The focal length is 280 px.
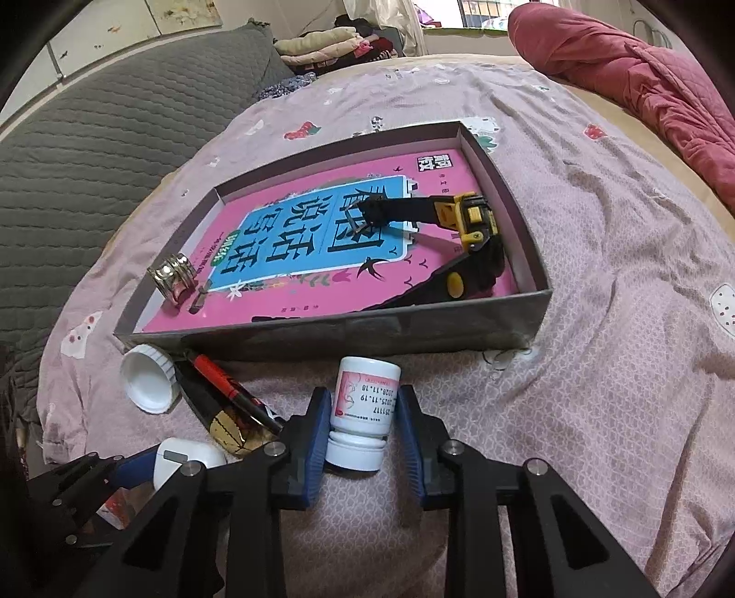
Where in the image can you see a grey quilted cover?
(92, 161)

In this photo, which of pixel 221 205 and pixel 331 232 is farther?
pixel 221 205

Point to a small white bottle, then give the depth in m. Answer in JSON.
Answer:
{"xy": [365, 405], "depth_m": 0.105}

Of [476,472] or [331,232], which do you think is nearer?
[476,472]

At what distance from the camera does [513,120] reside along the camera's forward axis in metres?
0.265

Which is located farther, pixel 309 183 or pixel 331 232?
pixel 309 183

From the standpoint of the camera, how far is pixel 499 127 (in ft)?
0.875

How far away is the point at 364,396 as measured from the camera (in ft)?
0.346

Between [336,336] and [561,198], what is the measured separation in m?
0.203

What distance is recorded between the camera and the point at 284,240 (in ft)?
0.680

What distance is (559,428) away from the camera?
0.284ft

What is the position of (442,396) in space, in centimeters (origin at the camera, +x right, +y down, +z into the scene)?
(3.4, 3.3, 11.7)

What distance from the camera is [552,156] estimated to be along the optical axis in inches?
8.07

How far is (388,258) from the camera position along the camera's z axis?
16.5 cm

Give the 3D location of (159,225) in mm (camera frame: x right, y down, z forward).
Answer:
(-329, -155, 344)

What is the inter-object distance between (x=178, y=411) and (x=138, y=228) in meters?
0.456

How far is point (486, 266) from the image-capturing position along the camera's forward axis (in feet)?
0.360

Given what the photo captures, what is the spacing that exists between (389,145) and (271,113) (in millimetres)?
573

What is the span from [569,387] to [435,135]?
0.827 feet
